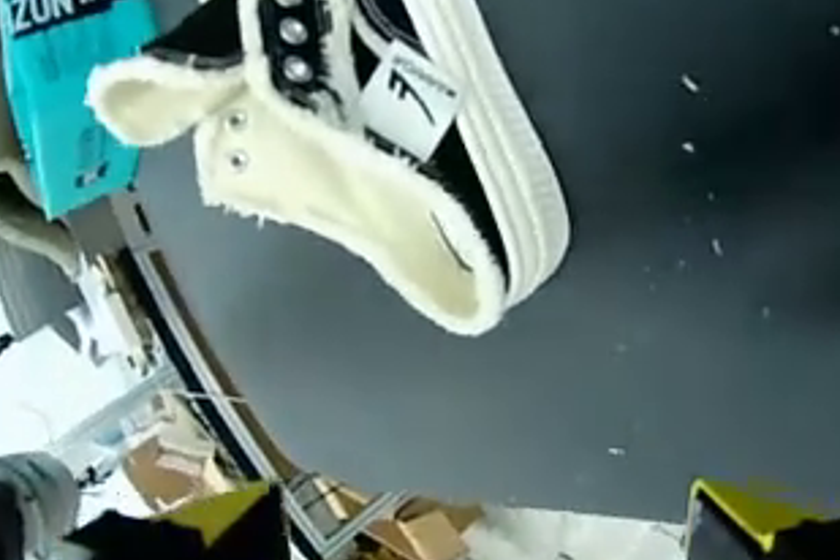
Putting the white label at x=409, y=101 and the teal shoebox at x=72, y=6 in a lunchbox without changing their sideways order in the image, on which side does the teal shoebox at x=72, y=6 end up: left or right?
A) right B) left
B
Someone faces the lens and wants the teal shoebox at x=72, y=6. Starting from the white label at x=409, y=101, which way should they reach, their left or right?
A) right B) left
A
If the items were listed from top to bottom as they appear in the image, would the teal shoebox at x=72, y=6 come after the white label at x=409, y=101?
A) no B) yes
A
